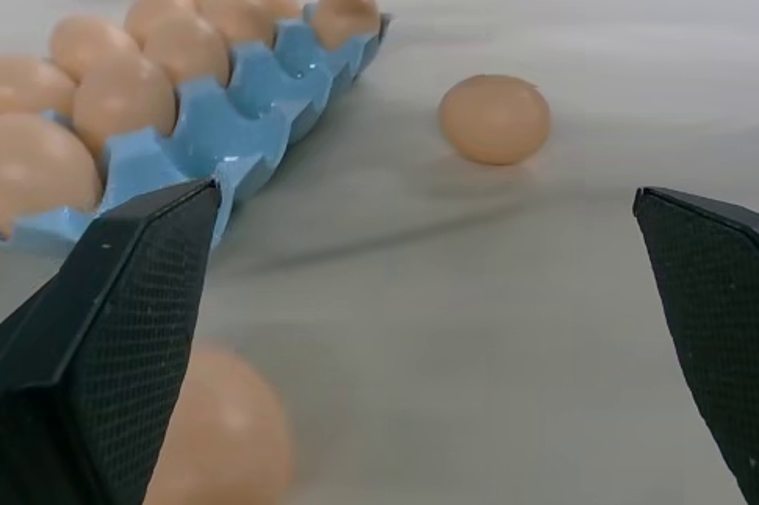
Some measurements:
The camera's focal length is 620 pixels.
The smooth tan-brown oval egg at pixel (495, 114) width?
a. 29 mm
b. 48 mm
b. 48 mm
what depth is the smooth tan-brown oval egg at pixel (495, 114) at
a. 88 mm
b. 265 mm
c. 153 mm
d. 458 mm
b. 265 mm
